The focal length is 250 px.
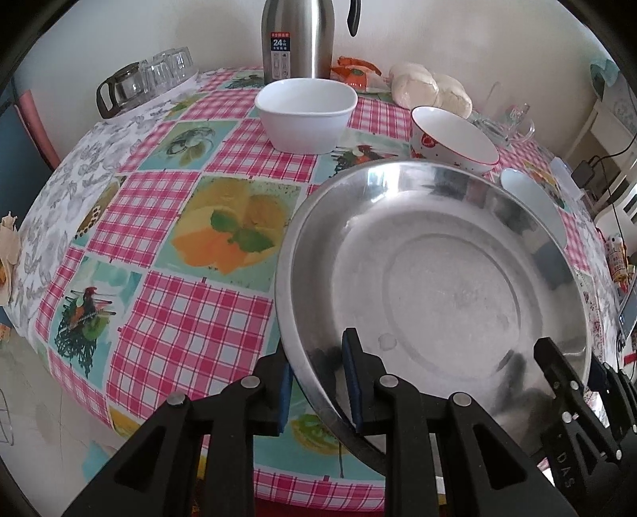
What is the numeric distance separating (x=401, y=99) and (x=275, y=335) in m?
0.402

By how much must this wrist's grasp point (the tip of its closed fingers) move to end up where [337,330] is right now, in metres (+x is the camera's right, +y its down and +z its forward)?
(0.012, -0.002, 0.005)

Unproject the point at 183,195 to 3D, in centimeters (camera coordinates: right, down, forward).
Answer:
(-14.3, -8.4, 22.4)

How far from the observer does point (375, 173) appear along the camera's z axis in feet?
0.551

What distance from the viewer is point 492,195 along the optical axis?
0.166 metres

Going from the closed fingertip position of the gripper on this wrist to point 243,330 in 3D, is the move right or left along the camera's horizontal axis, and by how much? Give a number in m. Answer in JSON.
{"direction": "left", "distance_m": 0.053}

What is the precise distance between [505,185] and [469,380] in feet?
0.726

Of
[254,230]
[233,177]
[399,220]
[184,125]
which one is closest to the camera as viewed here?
[399,220]

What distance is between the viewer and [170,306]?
0.172 meters

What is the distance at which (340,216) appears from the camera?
0.534 feet

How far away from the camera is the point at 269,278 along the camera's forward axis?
188 mm

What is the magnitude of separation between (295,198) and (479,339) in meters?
0.197

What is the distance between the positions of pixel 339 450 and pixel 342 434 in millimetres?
78

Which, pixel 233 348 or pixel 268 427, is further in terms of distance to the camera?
pixel 233 348

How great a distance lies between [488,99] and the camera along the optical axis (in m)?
0.285

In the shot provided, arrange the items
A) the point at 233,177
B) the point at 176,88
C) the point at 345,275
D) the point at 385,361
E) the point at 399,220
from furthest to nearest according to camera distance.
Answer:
1. the point at 176,88
2. the point at 233,177
3. the point at 399,220
4. the point at 345,275
5. the point at 385,361

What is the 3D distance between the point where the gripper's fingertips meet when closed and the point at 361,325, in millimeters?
29

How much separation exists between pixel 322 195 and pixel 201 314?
0.124 meters

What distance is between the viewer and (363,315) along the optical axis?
143 mm

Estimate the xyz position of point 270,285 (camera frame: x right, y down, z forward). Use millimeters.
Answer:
(-36, 9, 185)

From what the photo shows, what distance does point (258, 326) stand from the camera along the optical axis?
0.170m

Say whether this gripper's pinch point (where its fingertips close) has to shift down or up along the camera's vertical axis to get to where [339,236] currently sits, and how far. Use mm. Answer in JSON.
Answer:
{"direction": "up", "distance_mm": 59}

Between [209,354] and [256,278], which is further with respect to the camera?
[256,278]

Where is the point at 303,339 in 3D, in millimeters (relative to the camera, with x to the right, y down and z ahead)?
(-6, 29, 107)

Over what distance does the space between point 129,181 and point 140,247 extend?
129 millimetres

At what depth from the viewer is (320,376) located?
0.096 metres

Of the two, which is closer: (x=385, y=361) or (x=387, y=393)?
(x=387, y=393)
